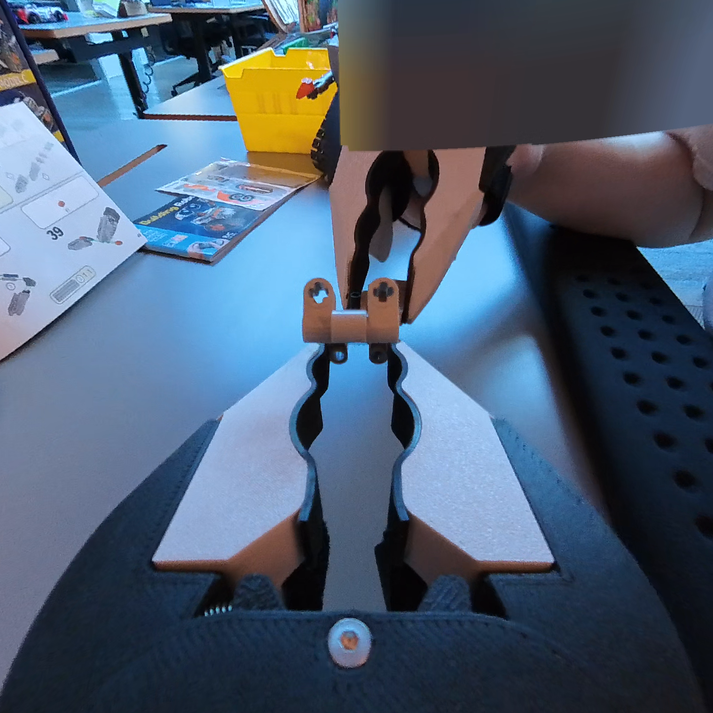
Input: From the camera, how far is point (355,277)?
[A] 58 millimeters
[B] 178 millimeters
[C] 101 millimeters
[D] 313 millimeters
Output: B
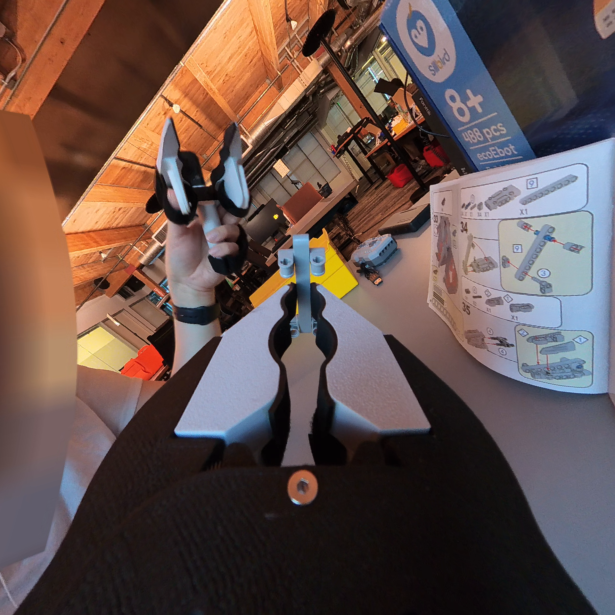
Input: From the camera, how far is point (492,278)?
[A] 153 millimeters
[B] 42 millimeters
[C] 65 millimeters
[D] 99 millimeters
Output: A
